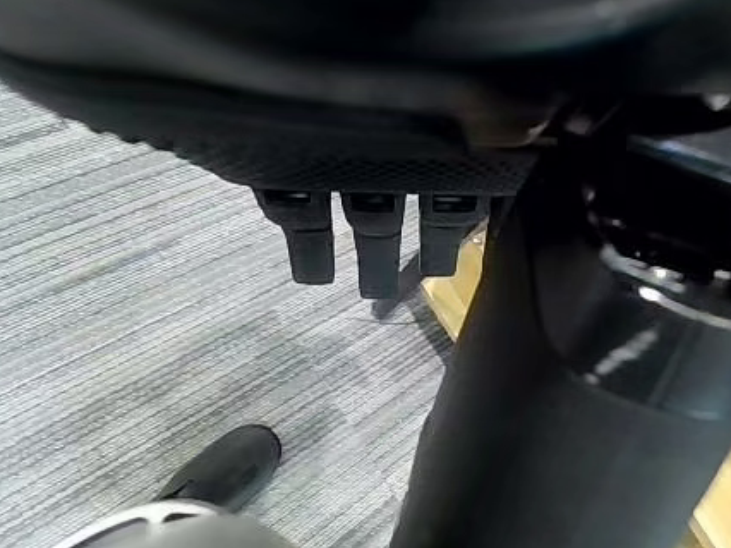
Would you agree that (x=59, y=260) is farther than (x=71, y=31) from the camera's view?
Yes

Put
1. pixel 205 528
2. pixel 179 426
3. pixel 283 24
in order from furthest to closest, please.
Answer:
pixel 179 426 → pixel 205 528 → pixel 283 24

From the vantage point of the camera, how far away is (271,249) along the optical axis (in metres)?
0.604

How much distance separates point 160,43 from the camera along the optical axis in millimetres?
56

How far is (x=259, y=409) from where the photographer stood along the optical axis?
0.563m

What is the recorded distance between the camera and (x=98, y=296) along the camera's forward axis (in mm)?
561

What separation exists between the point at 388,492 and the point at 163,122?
22.52 inches

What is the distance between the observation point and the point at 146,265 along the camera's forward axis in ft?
1.889

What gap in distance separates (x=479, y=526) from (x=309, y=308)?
21.06 inches

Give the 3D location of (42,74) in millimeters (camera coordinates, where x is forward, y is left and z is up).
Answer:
(62, 34, 21)

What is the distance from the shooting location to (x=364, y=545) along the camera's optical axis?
0.554m

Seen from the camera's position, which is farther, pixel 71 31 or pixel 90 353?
pixel 90 353

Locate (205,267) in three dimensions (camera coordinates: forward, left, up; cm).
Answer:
(58.6, 17.0, 0.7)

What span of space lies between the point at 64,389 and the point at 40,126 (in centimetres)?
26.9

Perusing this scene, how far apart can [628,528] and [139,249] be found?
0.584 m

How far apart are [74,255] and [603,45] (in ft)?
1.979

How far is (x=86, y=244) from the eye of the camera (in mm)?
570

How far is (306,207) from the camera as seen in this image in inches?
4.53

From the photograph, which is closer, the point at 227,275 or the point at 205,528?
the point at 205,528

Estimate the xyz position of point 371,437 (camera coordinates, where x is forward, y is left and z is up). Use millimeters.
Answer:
(581, -8, -183)

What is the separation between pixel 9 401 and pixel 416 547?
566 millimetres

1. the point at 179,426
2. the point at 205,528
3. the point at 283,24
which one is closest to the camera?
the point at 283,24

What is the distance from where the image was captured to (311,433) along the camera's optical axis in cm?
56.9
